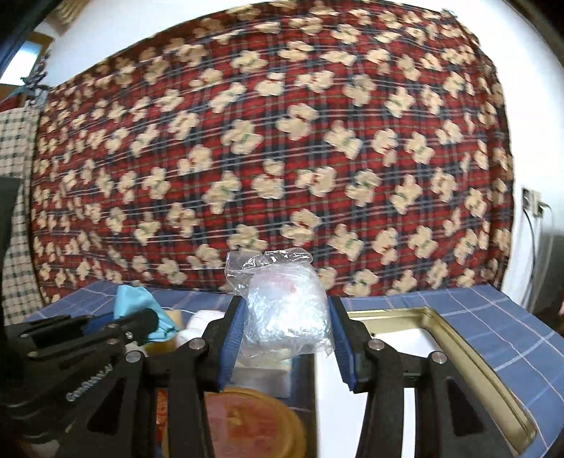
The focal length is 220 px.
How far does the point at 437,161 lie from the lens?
39.0 cm

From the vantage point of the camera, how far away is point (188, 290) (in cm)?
47.3

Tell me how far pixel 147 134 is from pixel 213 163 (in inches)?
7.80

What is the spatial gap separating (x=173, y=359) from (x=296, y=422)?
0.133m

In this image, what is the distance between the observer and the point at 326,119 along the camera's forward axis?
0.383 metres

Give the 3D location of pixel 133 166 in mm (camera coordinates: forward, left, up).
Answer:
(414, 342, 151)

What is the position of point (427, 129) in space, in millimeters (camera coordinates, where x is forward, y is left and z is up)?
(383, -326, 233)

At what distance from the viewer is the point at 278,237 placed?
1.432 feet

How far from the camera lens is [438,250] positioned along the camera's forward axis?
421 mm

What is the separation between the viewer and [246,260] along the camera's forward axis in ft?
0.486

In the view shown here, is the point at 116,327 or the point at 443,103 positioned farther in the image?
the point at 443,103

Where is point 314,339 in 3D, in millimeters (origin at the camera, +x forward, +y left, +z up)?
(98, -16, -54)

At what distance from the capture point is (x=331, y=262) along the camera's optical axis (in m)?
0.452

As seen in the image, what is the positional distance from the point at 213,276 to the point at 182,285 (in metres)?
0.091

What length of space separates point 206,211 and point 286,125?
227 millimetres

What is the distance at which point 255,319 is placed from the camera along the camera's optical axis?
0.105 m

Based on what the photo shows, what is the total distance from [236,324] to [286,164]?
354mm

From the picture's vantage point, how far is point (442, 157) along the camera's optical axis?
38.6 cm

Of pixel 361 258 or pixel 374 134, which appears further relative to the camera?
pixel 361 258

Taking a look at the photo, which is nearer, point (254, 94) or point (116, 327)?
point (116, 327)

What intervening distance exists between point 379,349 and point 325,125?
404mm
